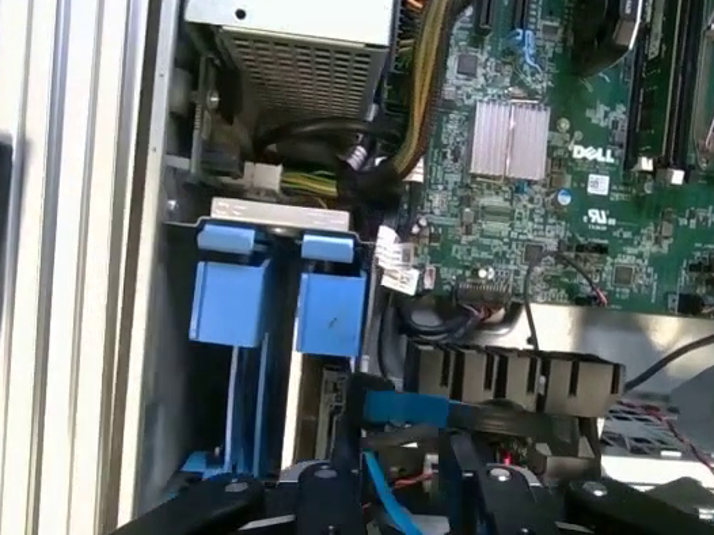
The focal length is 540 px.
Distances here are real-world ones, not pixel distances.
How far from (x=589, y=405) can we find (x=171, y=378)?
186 millimetres

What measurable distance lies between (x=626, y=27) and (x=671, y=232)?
5.34 inches

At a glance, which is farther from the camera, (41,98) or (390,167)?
(41,98)

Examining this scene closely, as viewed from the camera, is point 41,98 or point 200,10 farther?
point 41,98

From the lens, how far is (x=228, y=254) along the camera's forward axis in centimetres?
17.7

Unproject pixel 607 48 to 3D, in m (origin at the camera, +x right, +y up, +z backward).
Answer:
(0.123, 0.108, -0.260)

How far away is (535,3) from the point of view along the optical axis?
0.316 m

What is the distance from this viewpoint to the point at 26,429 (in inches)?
13.04

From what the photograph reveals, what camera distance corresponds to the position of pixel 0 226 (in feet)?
1.039

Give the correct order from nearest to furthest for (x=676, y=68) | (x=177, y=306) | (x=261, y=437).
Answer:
(x=177, y=306)
(x=261, y=437)
(x=676, y=68)

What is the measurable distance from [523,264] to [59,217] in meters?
0.285

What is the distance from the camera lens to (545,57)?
31.7 cm

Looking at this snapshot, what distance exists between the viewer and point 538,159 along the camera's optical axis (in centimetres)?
30.8

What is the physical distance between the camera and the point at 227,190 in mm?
215

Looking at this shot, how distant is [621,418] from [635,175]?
146 millimetres

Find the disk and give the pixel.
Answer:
(403,408)

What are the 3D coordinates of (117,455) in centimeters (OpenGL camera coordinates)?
(-7.2, -5.7, -16.1)

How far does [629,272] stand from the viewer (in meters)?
0.326
